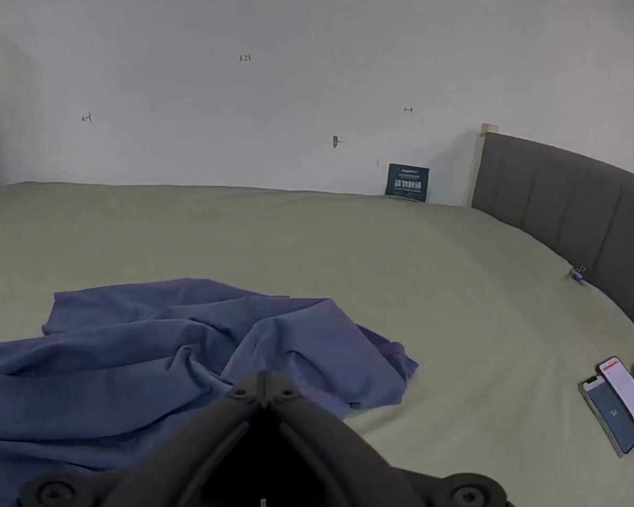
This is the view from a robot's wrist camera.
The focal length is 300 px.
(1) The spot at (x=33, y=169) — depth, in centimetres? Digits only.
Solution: 87.5
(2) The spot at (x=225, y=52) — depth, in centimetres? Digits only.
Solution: 84.6
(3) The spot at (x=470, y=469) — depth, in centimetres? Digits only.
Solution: 21.9
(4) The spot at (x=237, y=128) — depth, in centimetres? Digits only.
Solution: 97.4
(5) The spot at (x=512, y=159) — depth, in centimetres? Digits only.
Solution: 86.3
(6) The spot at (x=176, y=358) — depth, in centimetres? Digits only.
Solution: 24.3
